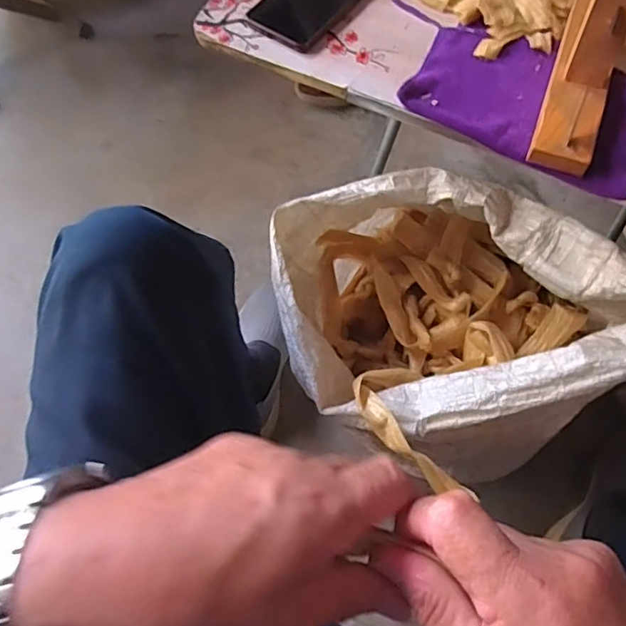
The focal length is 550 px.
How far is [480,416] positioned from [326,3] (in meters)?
0.42

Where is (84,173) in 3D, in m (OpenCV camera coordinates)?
(-0.443, -0.273, 1.092)

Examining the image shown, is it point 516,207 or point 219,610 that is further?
point 516,207

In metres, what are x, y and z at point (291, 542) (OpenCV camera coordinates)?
(-0.007, 0.082, 0.204)

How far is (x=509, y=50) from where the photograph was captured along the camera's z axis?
0.49 meters

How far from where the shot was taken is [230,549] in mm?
198

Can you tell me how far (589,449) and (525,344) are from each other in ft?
0.97

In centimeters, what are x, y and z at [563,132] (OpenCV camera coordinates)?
(20.2, -14.6, 42.7)

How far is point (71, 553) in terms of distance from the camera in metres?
0.19

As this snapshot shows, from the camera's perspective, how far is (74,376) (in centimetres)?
39.6

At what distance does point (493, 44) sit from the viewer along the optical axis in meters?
0.49

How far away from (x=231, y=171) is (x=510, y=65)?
0.70 meters

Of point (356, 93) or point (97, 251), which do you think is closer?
point (97, 251)

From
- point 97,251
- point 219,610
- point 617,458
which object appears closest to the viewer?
point 219,610

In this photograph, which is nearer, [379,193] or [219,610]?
[219,610]

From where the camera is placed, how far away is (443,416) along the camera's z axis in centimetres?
48.9

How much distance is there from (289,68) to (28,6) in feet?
3.75

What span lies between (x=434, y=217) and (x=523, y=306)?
0.15m

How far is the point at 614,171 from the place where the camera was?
1.407 feet

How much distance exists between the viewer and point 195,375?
42.5 centimetres

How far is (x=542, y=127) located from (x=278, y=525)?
0.39 m

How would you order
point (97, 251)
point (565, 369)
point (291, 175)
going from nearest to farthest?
point (97, 251), point (565, 369), point (291, 175)

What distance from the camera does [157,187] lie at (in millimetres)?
1085
